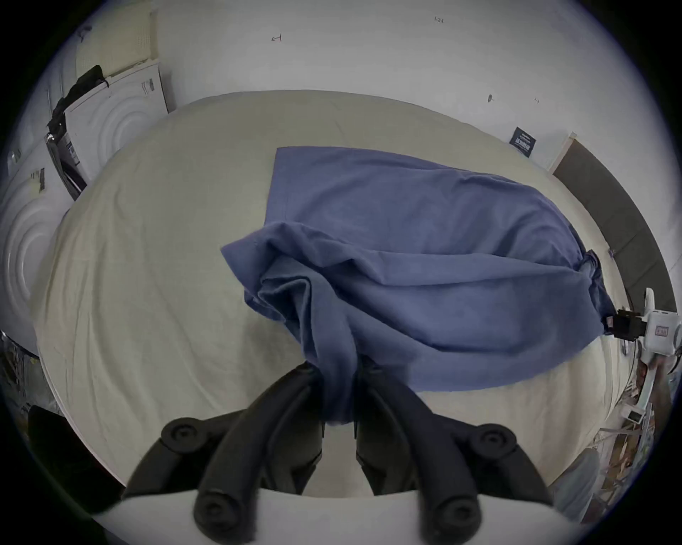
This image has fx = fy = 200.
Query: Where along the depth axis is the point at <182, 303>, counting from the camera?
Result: Approx. 12.9 centimeters.
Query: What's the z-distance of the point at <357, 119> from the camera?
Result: Approx. 35.5 centimeters.
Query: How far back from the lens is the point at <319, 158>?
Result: Approx. 22.9 centimeters.
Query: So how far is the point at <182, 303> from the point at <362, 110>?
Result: Approx. 56.3 centimeters.
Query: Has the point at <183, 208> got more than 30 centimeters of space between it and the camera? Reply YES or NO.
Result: NO.
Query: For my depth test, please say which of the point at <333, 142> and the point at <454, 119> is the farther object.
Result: The point at <454, 119>.
